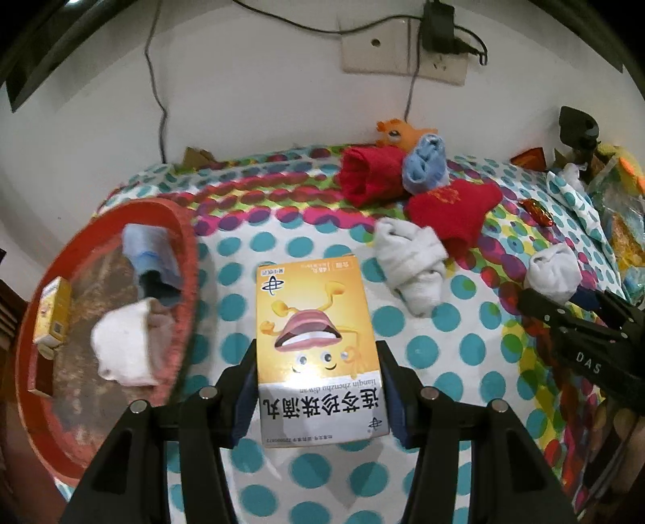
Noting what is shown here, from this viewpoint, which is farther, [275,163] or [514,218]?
[275,163]

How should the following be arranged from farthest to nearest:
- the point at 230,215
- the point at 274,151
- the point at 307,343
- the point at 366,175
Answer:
the point at 274,151 > the point at 230,215 > the point at 366,175 > the point at 307,343

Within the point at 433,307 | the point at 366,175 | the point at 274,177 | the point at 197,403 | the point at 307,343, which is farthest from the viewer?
the point at 274,177

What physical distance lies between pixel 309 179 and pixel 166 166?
0.241 m

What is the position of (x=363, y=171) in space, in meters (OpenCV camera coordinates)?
(0.042, -0.100, 0.213)

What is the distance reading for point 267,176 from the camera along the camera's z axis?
0.287 m

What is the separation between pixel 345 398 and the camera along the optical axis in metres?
0.087

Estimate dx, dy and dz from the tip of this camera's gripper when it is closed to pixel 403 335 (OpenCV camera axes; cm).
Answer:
(5.9, 0.5, 3.1)

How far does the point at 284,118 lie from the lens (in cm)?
28.4

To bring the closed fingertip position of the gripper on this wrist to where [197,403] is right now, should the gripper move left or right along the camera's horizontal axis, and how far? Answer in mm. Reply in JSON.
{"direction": "left", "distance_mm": 39}

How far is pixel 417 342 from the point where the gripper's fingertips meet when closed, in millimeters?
75

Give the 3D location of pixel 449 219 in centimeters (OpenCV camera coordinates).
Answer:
(9.9, -4.4, 16.4)

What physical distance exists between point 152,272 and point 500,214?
1.156ft

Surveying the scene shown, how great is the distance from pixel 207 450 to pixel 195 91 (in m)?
0.378

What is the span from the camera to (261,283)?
0.374ft

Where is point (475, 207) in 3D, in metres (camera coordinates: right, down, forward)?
(0.126, -0.057, 0.163)

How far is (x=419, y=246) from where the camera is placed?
0.508 ft

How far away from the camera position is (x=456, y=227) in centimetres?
16.0

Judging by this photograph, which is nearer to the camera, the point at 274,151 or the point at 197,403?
the point at 197,403

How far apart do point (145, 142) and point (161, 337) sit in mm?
339

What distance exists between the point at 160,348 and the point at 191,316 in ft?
0.133

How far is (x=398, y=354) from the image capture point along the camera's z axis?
0.508ft

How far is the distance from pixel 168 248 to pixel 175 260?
14 millimetres

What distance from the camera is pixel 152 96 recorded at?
0.221 metres

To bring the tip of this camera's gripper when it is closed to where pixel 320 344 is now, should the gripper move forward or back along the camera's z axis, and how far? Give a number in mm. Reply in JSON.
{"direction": "back", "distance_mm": 32}

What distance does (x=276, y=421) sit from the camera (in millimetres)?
83

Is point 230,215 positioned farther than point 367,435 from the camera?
Yes
